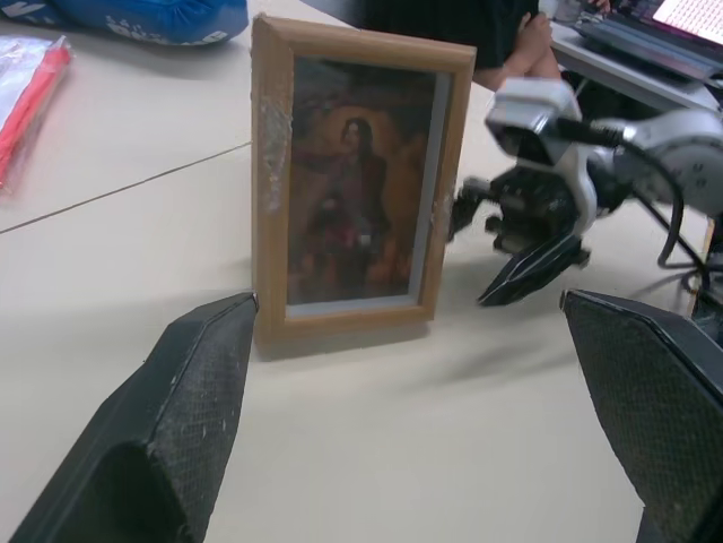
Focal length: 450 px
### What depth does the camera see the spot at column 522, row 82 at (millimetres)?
257 mm

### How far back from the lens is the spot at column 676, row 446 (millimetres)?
66 mm

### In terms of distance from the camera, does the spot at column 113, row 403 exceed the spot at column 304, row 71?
No

